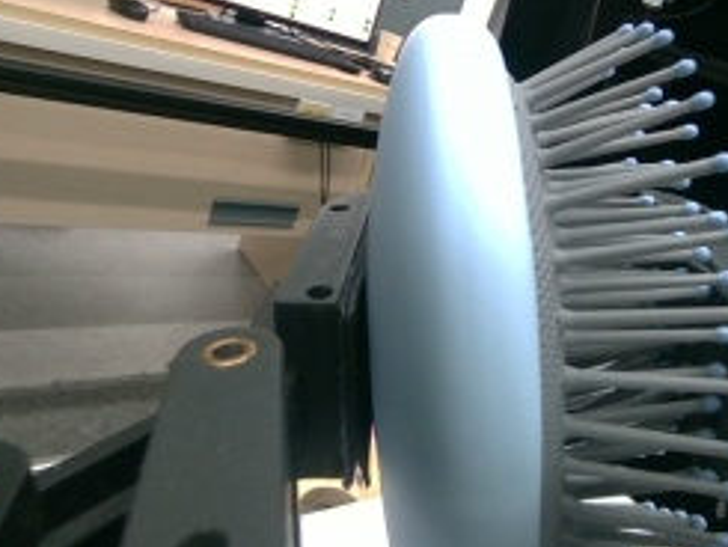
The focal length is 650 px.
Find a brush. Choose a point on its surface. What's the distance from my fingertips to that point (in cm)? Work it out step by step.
Where the fingertips would meet: pixel (503, 242), depth ≈ 11.2 cm
Brush: pixel (482, 304), depth ≈ 6.9 cm
Ahead = object depth - fingertip depth = 6.9 - 11.2 = -4.3 cm
Right of the fingertips ≈ -0.6 cm
Down from the fingertips ≈ 0.4 cm
Total distance = √(ahead² + right² + down²) = √((-4.3)² + (-0.6)² + 0.4²) = 4.4 cm
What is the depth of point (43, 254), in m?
1.703
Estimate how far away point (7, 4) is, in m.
1.054
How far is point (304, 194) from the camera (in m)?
1.542
